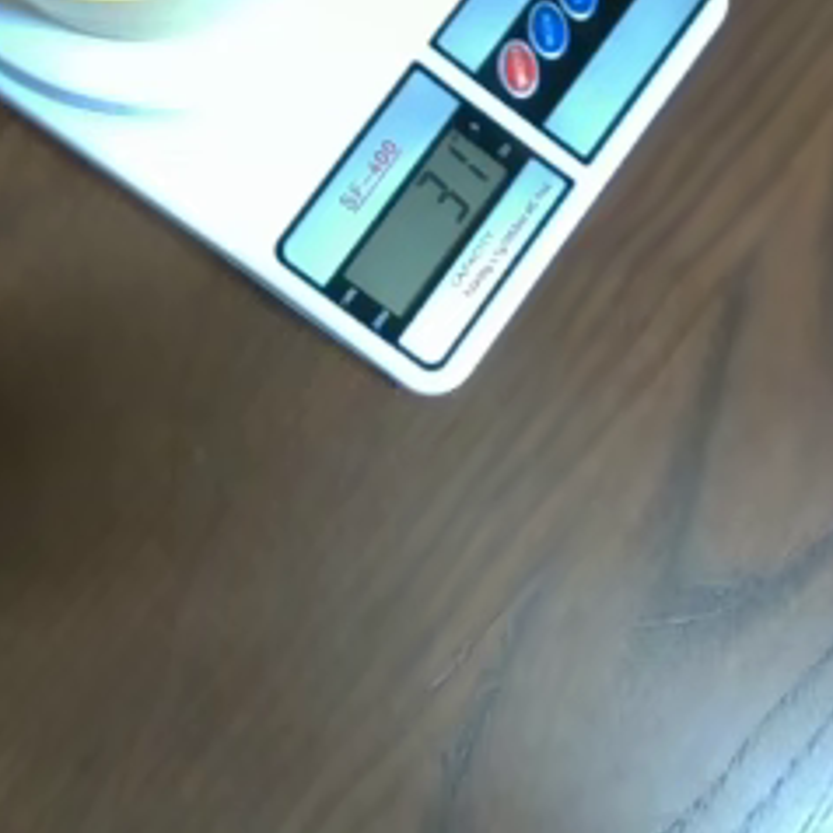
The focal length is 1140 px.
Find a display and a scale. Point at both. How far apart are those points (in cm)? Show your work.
Display: at (432, 218), depth ≈ 31.1 cm
Scale: at (376, 131), depth ≈ 31.0 cm
Difference across the image ≈ 2.8 cm
Depth difference = 31.1 - 31.0 = 0.1 cm
Total distance = √(difference across the image² + depth difference²) = √(2.8² + 0.1²) = 2.8 cm
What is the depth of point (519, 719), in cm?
31.3
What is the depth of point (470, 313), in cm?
31.1
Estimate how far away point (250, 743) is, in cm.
31.0
